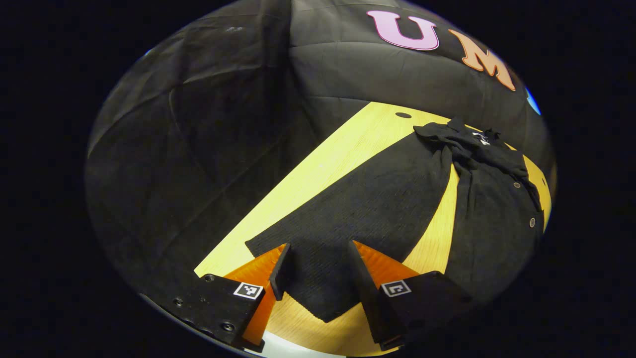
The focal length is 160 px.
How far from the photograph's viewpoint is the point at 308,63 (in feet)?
1.868

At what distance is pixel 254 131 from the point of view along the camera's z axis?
53.6cm

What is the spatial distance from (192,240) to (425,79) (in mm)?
1054

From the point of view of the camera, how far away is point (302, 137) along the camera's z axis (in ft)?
2.834

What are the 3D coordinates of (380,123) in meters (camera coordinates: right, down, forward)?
(0.149, -0.153, 0.331)

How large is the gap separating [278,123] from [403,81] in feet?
1.935

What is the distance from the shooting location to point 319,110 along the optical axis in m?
0.758

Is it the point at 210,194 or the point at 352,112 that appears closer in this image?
the point at 210,194

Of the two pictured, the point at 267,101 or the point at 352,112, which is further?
the point at 352,112

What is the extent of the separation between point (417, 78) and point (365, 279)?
717mm

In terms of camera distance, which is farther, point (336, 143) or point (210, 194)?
point (210, 194)

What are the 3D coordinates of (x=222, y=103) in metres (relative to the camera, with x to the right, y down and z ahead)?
(-0.289, -0.264, 0.358)

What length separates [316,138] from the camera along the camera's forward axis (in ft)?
2.989

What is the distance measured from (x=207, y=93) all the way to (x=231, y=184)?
0.357 meters

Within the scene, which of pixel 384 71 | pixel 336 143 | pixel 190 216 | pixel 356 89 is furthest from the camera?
pixel 356 89

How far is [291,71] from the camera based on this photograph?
2.030ft

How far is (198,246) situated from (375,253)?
0.547 meters

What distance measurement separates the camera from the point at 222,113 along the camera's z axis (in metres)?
0.376

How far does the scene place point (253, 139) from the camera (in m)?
0.546

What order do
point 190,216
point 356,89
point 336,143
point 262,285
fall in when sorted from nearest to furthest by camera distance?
point 262,285 < point 336,143 < point 190,216 < point 356,89

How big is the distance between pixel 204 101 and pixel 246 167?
1.043 ft

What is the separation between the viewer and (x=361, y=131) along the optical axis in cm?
30.4

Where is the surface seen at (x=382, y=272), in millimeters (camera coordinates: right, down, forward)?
(39, 63, 74)
